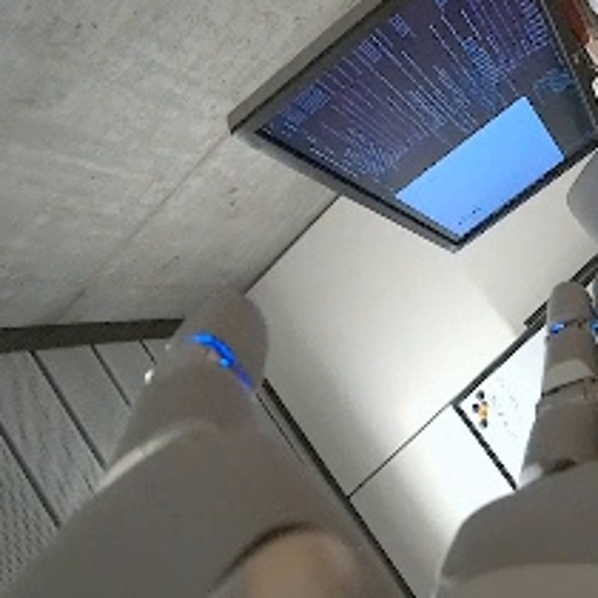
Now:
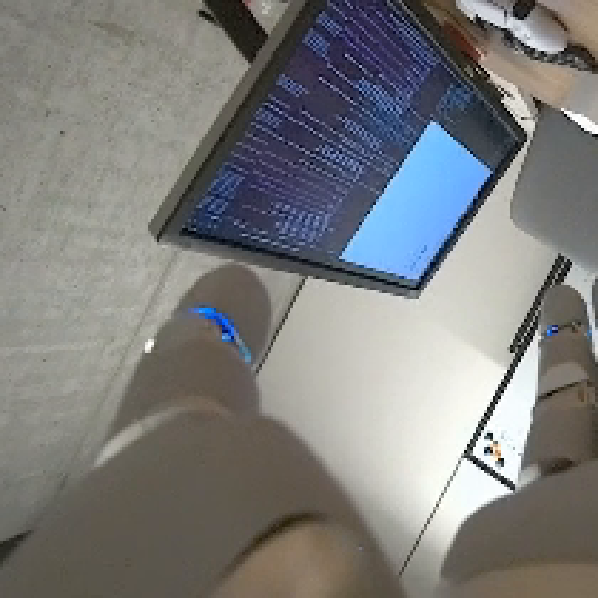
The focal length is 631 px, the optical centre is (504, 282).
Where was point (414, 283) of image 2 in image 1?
[457, 238]
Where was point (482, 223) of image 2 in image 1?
[539, 202]
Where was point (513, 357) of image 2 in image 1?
[525, 330]
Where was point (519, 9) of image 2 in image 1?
out of view
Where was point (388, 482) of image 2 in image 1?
[374, 400]
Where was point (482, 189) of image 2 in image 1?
[550, 171]
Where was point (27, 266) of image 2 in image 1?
[101, 86]
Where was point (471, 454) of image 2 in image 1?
[458, 405]
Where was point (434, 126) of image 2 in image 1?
[524, 101]
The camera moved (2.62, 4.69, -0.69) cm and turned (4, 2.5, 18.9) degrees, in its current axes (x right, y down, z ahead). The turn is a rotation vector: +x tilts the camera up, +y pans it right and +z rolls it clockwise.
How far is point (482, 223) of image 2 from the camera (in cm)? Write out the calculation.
Match in image 1: (539, 202)
Lens distortion: small, but non-square pixels can throw off triangulation
Depth by eye ≈ 238.2 cm
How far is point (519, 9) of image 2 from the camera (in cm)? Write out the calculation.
Match in image 1: out of view, so can't triangulate
Depth by eye ≈ 79.3 cm
